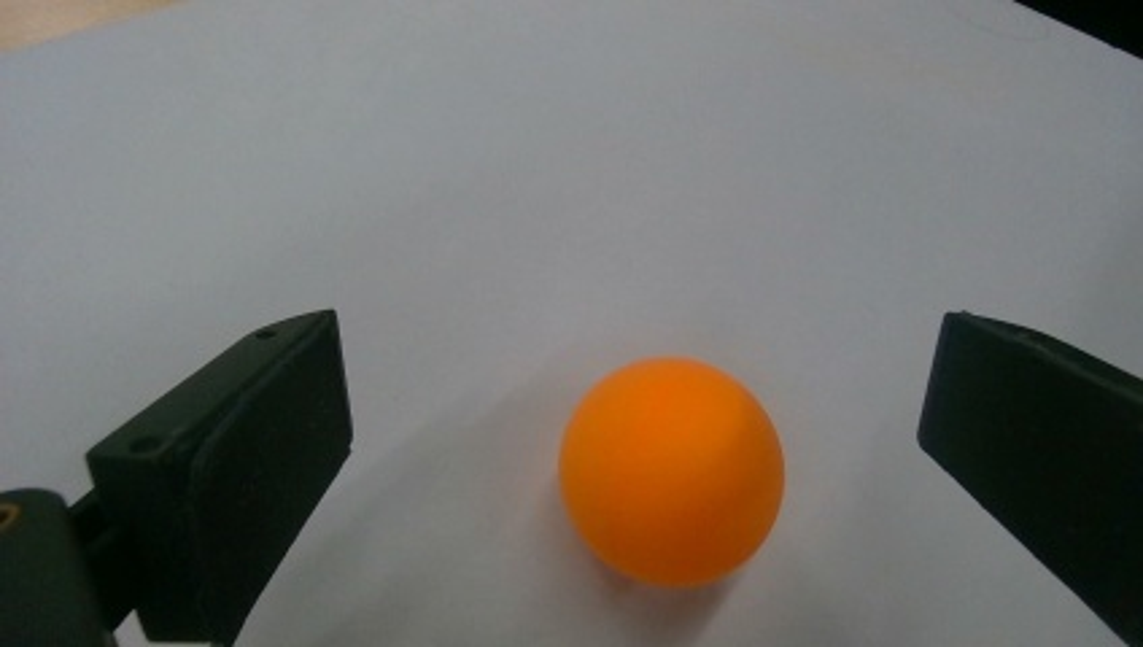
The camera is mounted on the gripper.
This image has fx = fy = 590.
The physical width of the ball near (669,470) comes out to 3.8 cm.
